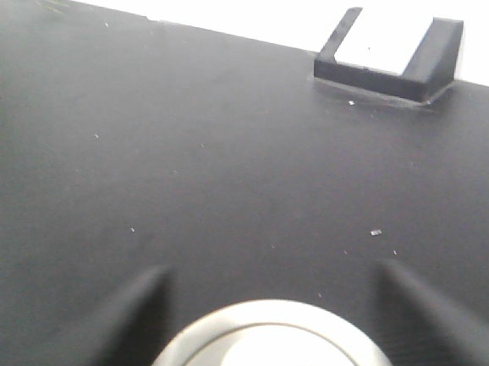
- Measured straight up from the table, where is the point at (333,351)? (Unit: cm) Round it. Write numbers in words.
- nine centimetres
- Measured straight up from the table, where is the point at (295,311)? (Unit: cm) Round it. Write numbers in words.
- nine centimetres
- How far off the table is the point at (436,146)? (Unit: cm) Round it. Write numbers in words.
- zero centimetres
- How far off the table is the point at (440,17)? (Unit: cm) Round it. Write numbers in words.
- seven centimetres
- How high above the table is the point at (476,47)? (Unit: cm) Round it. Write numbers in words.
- four centimetres
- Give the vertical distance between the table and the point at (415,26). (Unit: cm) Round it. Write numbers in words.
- six centimetres
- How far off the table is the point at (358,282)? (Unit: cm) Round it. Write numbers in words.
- zero centimetres
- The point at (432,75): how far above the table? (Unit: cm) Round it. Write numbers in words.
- three centimetres
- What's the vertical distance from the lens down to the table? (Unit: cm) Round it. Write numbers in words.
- twenty centimetres
